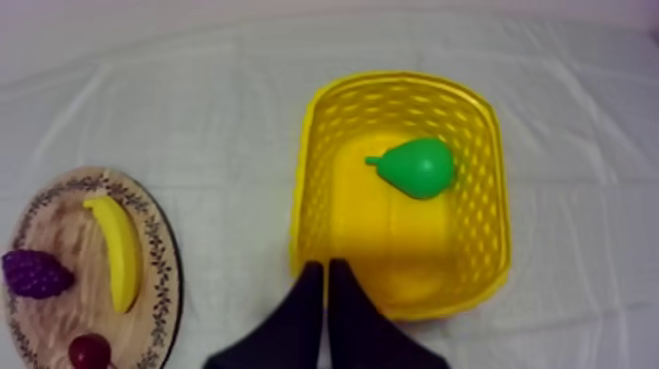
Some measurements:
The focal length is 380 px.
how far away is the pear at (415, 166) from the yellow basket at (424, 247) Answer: About 86 millimeters
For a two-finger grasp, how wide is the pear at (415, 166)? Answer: About 70 millimeters
